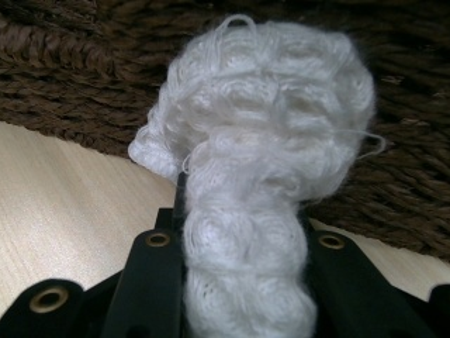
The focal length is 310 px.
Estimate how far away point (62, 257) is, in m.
0.125
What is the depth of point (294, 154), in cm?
6.6
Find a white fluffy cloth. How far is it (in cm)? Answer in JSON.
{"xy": [263, 109], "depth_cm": 6.3}
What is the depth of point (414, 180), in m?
0.089
